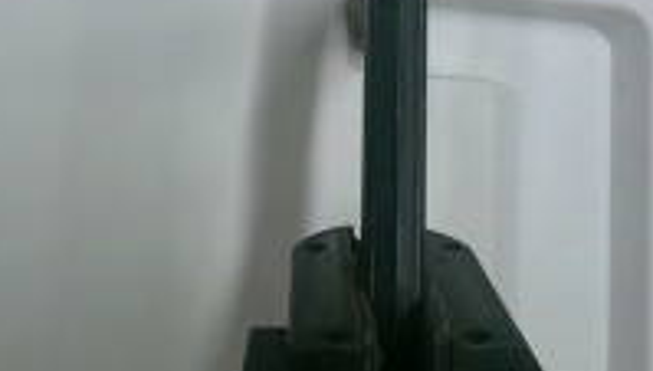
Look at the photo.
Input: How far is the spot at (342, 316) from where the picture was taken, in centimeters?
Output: Around 8.5 cm.
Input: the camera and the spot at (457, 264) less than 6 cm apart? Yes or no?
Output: No.
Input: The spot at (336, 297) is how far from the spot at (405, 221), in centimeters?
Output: roughly 1.3 cm
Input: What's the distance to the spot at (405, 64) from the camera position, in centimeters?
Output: Close to 9.6 cm.
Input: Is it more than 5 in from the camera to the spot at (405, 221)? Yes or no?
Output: No.
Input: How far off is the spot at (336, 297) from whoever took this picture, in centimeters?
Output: Roughly 9.1 cm.
